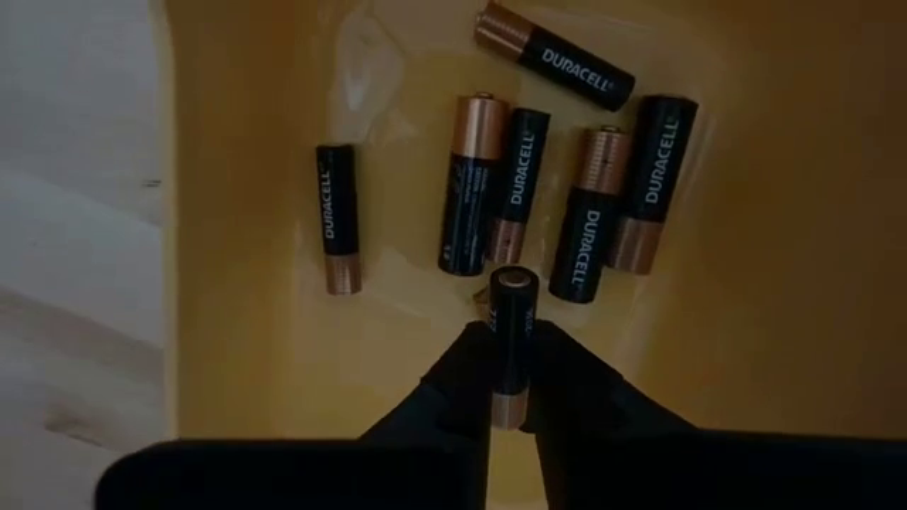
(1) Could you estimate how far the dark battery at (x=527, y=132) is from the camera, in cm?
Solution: 12.0 centimetres
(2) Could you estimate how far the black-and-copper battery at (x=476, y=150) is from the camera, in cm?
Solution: 12.1 centimetres
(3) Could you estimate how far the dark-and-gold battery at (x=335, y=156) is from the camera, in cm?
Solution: 12.6 centimetres
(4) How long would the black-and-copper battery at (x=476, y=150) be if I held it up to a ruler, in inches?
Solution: 2.0 inches
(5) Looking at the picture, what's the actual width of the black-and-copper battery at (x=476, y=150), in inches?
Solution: 0.4 inches
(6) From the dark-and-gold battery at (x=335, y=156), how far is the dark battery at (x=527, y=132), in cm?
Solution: 5.2 centimetres
